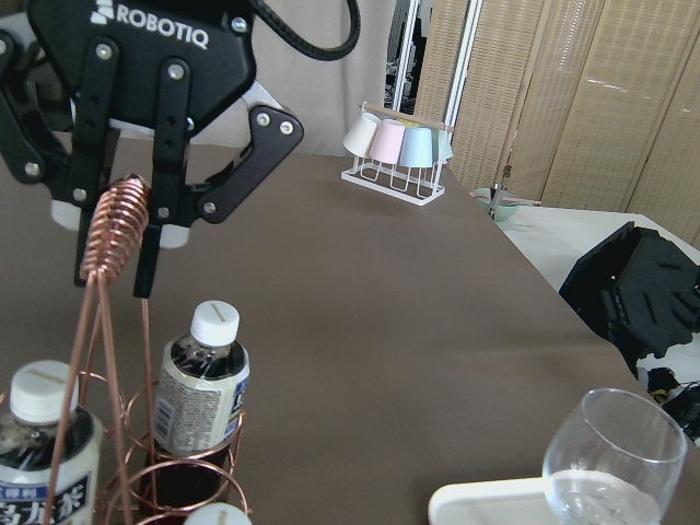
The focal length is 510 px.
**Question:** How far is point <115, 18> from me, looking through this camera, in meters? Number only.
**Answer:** 0.20

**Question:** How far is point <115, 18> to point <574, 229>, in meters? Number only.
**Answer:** 1.43

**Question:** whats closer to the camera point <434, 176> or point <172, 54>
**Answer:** point <172, 54>

